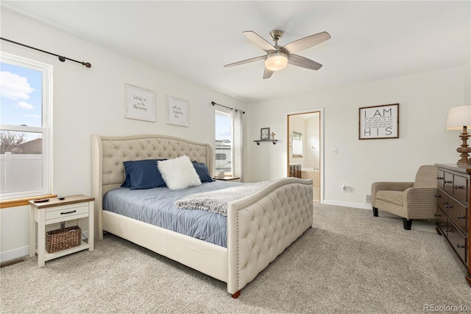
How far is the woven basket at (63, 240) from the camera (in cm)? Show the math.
Endpoints: (45, 242), (81, 234)
Real span ≈ 36.8 cm
Apparent span = √((81 − 45)² + (242 − 234)²) = 37 px
Focal length ≈ 220 px
Depth = focal length × real span / apparent span = 220 × 36.8 / 37 = 218.8 cm
